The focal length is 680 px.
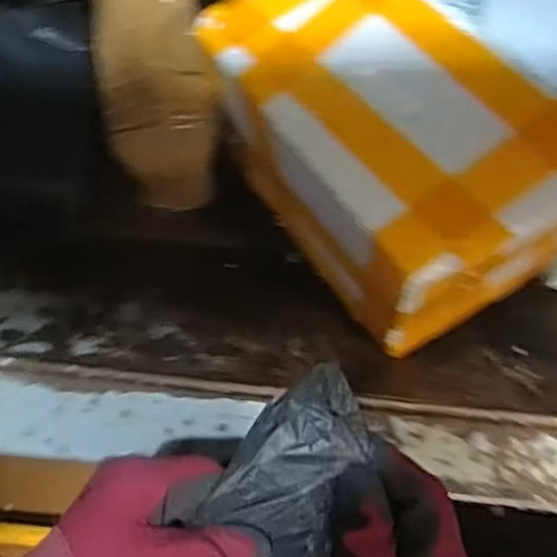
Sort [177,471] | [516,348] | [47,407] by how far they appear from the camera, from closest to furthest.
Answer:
1. [177,471]
2. [47,407]
3. [516,348]

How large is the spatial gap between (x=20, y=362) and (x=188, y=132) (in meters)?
0.247

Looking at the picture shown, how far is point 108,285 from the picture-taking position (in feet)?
1.920

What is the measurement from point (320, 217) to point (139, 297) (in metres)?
0.174

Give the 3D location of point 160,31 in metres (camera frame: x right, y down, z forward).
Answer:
(-0.109, -0.229, 0.595)

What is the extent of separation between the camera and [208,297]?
62.3 centimetres

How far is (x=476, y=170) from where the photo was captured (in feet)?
1.625

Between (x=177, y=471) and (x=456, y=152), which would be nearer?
(x=177, y=471)

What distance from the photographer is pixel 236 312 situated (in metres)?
0.619

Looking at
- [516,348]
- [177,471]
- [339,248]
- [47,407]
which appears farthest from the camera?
[516,348]

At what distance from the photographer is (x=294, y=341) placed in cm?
60.5

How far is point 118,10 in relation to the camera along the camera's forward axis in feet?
1.954

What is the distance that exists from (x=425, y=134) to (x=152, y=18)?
0.269m

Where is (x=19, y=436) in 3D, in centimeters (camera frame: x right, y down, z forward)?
(-19.3, 11.7, 48.8)

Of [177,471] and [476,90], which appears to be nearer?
[177,471]

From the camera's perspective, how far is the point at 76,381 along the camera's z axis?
1.692 ft

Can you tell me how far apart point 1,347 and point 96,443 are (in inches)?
4.21

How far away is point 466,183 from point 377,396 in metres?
0.186

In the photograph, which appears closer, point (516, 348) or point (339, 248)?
point (339, 248)

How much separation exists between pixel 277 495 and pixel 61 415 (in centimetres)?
20.5

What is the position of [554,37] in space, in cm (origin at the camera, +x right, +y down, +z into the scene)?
(22.5, -20.8, 62.3)

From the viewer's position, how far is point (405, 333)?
1.839 ft

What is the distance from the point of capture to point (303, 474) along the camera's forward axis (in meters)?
0.372
